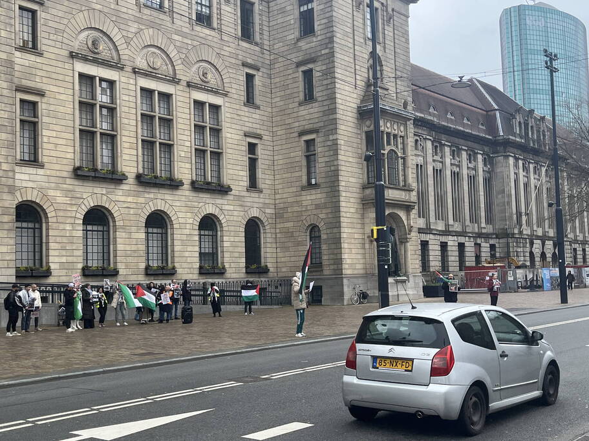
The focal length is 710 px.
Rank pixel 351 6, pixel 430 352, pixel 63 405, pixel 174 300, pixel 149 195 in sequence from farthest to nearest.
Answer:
pixel 351 6 → pixel 149 195 → pixel 174 300 → pixel 63 405 → pixel 430 352

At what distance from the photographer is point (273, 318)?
2980cm

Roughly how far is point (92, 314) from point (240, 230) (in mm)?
16117

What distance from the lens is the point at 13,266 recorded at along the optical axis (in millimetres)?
28651

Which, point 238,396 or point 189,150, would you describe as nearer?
point 238,396

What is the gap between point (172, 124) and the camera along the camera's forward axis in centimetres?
3764

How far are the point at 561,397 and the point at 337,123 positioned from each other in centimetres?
3171

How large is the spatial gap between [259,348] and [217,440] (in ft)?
34.4

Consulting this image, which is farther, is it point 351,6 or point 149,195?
point 351,6

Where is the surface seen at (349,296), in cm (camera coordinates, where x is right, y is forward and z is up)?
(311, 4011, -428)

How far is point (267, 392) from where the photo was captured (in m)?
11.1

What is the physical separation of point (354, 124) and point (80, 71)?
16.3 metres

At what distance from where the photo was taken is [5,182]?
28481 mm

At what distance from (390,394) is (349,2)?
37.7m

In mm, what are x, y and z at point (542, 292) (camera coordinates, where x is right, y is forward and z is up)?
(17869, 51043, -5178)

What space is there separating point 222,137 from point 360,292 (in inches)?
465

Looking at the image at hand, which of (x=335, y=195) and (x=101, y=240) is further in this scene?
(x=335, y=195)

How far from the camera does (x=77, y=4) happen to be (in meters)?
33.3

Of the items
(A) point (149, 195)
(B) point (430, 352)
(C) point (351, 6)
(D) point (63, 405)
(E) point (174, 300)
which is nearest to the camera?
(B) point (430, 352)

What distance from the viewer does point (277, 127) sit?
43726mm

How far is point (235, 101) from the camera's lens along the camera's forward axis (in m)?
41.2

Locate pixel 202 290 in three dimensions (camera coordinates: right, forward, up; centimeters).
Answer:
(-461, 3559, -354)

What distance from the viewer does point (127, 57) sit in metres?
35.3
